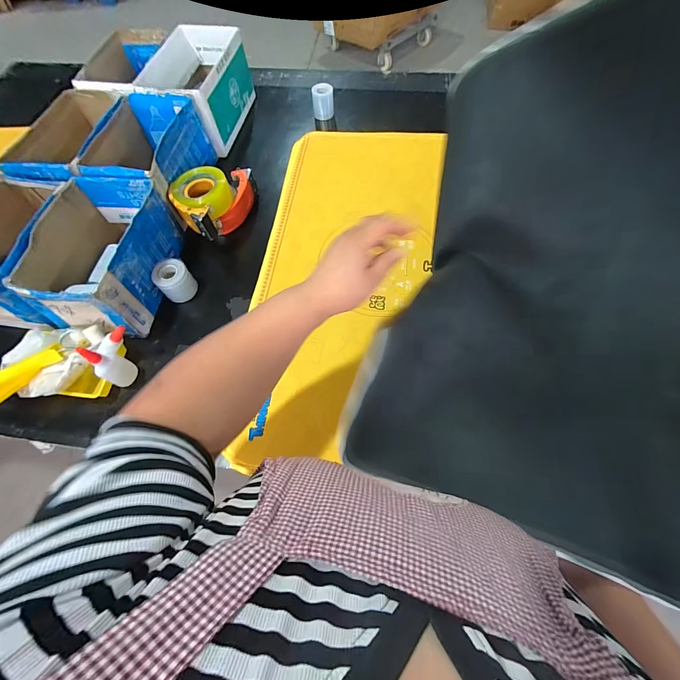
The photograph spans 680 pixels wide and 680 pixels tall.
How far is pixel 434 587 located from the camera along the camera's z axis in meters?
0.21

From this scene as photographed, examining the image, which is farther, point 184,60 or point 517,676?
point 184,60

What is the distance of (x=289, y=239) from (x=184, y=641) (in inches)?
24.93

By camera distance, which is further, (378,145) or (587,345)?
(378,145)

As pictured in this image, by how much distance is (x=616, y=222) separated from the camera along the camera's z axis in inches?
18.48

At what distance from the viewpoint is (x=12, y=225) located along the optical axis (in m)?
0.69

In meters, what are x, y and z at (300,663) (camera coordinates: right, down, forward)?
(-0.019, 0.153, 0.153)

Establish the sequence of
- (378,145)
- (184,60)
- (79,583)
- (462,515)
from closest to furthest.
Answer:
(79,583) → (462,515) → (378,145) → (184,60)

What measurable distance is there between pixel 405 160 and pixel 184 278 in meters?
0.55

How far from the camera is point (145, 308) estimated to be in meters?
0.64

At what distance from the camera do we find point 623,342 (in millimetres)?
468

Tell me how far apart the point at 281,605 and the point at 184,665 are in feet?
0.16

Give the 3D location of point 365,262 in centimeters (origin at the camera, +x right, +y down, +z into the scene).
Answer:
(2.8, -8.4, 35.0)

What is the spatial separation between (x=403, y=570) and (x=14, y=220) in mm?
967

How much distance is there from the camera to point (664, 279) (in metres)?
0.44

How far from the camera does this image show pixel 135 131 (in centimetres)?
79.6

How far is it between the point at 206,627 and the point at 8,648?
0.253 feet

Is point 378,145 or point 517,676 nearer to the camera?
point 517,676

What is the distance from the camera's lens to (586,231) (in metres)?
0.50

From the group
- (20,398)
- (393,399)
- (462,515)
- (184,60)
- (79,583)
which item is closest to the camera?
(79,583)

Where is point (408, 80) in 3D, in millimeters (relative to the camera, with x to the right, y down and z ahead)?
(220, -829, 1030)

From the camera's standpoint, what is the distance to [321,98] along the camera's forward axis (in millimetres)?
912

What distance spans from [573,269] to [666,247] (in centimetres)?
10.7
